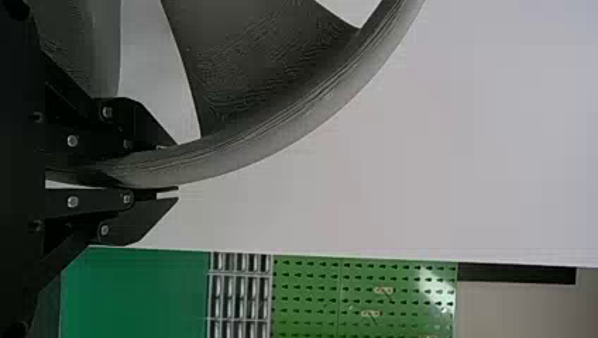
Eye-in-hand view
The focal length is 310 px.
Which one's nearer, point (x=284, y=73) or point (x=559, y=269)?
Point (x=284, y=73).
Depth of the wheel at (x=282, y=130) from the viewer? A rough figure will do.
107mm.
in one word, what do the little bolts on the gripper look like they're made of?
metal
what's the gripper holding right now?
it's holding the rim of a grey, wheel-like object with wide spokes.
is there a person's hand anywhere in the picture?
no, there's no hand in view
